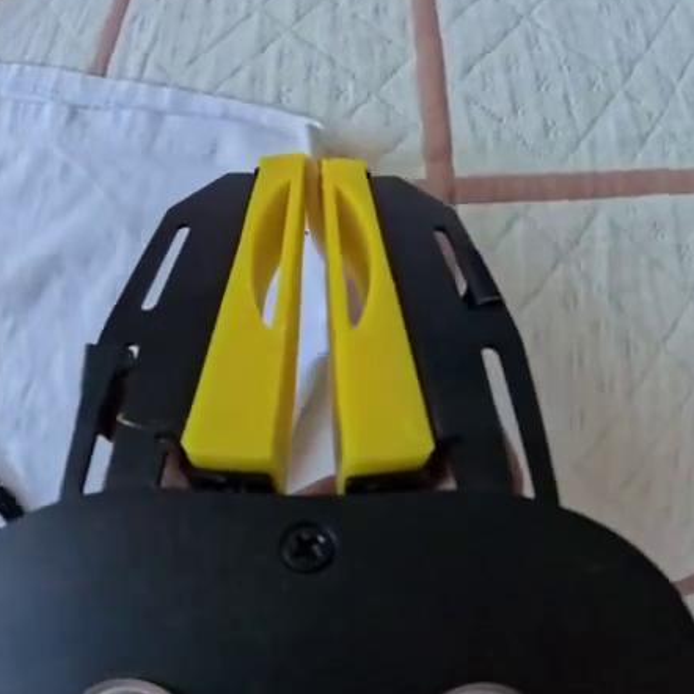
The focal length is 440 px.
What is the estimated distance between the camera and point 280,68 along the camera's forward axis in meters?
0.18

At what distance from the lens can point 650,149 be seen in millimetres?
166

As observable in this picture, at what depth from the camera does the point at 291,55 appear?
180 millimetres

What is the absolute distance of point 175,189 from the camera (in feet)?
0.61

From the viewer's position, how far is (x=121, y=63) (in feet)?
0.61

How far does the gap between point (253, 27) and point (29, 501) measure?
281 millimetres

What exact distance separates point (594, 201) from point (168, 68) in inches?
8.78

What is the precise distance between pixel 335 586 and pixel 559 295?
0.16 metres

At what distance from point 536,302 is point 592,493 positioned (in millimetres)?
87

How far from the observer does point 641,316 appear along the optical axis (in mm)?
169

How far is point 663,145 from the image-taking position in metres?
0.17

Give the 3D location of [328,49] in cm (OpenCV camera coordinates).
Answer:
(-0.7, -14.2, 17.8)

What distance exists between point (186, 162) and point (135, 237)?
0.143 feet

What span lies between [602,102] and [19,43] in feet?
1.19

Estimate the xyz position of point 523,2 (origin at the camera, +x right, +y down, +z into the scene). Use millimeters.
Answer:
(98, -170, 169)

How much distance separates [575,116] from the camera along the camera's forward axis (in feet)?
0.55

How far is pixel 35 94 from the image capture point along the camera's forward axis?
19.2 cm

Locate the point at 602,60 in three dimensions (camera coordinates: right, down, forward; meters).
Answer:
(0.133, -0.132, 0.166)
